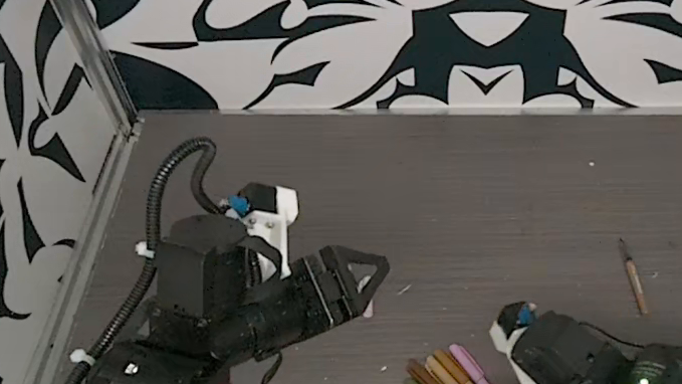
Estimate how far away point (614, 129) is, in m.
1.26
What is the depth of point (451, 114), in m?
1.28
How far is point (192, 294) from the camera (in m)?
0.55
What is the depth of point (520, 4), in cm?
111.7
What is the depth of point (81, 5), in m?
1.10
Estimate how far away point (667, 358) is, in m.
0.61
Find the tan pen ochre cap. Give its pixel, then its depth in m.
(634, 274), 1.030 m
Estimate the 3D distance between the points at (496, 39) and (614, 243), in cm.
36.3
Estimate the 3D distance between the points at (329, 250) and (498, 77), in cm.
63.9
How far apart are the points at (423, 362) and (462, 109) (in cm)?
47.2
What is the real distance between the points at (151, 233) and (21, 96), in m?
0.59
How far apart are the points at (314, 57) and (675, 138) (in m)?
0.59
